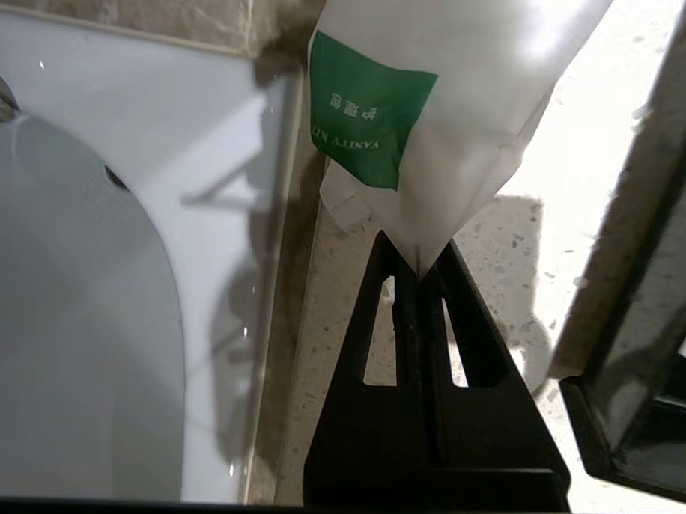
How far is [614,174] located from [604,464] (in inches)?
3.49

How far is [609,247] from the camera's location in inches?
6.24

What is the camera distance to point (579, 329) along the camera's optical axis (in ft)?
0.551

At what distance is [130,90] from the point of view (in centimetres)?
41.5

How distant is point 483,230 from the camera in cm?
16.4

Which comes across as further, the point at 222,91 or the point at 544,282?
the point at 222,91

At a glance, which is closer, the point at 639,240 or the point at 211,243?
the point at 639,240

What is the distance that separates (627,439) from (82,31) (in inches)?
18.57

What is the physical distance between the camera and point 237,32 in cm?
41.1

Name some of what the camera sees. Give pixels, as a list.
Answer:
- soft packet [462, 96]

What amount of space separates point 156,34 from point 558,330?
40.4 cm

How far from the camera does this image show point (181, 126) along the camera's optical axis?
414mm

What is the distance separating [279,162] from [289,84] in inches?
2.47

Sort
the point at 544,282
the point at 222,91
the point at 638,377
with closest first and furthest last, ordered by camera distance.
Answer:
the point at 638,377
the point at 544,282
the point at 222,91

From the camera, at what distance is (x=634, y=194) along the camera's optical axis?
6.00 inches

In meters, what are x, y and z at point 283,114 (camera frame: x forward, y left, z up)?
(0.398, 0.048, 0.115)

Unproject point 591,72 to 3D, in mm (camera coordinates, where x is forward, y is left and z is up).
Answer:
(145, -76, 57)

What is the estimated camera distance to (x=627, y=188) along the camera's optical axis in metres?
0.152
